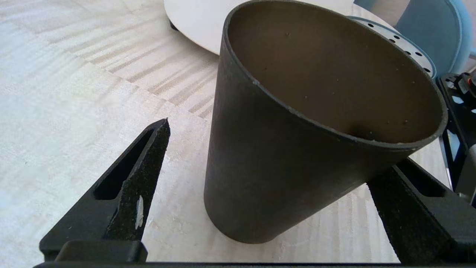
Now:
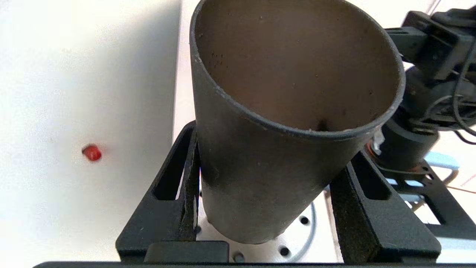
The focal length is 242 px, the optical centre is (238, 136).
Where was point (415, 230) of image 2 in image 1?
on the gripper
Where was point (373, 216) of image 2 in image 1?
on the gripper
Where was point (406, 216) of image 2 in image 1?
on the gripper
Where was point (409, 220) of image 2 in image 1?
on the gripper
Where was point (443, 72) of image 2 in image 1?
out of view
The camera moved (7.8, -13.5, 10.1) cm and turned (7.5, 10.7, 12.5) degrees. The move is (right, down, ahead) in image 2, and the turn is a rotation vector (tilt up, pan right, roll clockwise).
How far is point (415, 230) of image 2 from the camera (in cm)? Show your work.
Same point in image 1: it moves with the camera, so can't triangulate
Estimated depth: about 9.8 cm
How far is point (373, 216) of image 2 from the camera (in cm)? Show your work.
Same point in image 1: it moves with the camera, so can't triangulate
Estimated depth: about 10.6 cm
